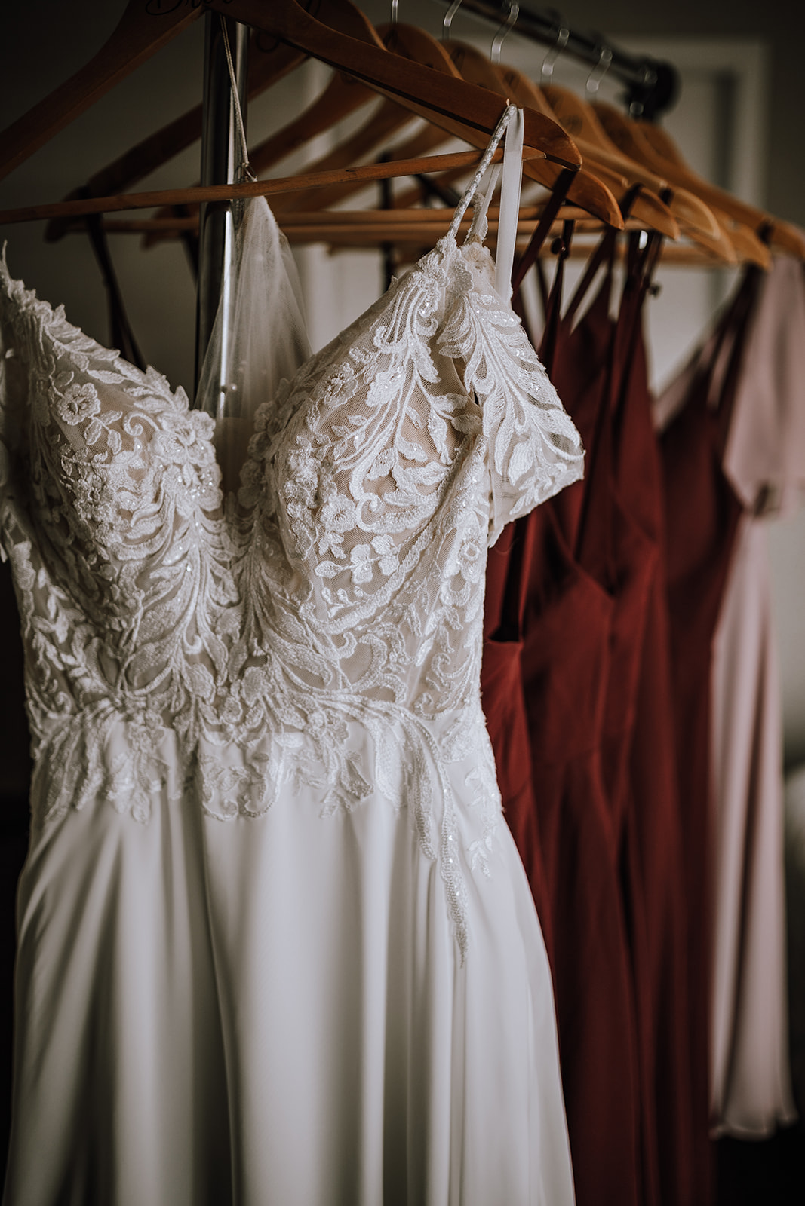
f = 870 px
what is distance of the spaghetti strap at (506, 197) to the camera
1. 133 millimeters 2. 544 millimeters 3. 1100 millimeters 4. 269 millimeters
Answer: 2.
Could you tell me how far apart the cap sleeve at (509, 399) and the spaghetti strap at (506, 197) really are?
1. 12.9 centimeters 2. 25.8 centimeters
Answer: 1.
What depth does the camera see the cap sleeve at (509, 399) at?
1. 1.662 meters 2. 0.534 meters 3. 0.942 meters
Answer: 2.
